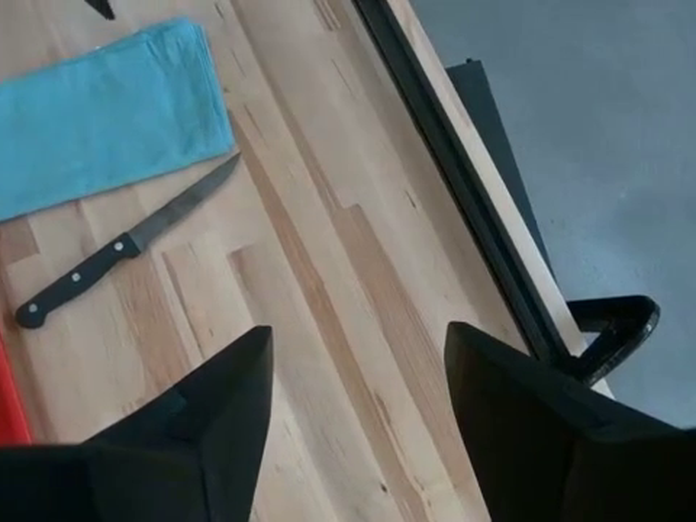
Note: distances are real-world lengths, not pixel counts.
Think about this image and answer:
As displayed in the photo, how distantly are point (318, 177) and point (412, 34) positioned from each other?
144mm

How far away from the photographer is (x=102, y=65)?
0.372m

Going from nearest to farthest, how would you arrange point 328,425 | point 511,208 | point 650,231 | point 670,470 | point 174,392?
point 670,470, point 174,392, point 328,425, point 511,208, point 650,231

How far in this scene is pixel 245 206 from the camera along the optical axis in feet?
1.221

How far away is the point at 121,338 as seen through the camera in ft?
1.144

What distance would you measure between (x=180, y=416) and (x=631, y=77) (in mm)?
1615

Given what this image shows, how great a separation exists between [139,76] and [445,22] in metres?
1.170

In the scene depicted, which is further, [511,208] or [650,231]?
[650,231]

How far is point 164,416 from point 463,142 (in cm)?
35.3

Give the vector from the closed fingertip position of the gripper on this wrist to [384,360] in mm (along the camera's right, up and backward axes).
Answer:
(25, -57, -253)

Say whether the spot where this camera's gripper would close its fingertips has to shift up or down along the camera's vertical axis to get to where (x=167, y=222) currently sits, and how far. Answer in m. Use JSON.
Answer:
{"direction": "up", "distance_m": 0.049}

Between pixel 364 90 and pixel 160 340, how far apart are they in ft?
0.855

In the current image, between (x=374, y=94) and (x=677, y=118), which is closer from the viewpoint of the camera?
(x=374, y=94)

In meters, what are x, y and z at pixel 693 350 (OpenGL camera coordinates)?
(0.872, -0.226, -1.250)

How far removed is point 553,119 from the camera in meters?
1.313

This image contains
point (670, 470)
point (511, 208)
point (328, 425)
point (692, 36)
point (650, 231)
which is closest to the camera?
point (670, 470)

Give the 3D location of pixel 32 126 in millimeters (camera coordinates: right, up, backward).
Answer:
(-257, 109, -362)

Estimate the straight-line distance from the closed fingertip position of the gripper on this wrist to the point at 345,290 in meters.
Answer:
0.259

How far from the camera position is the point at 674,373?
1.234m

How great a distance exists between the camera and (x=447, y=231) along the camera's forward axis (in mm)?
381

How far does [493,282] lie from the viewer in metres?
0.377

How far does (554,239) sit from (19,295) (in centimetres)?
120.5

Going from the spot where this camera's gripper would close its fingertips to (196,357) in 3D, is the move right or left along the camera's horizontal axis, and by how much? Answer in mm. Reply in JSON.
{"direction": "left", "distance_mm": 119}

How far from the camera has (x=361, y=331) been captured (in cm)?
36.5

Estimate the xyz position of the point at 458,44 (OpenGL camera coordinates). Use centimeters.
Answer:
(30.3, 59.8, -132.2)

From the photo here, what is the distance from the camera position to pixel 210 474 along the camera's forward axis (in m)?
0.061

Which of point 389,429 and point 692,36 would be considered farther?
point 692,36
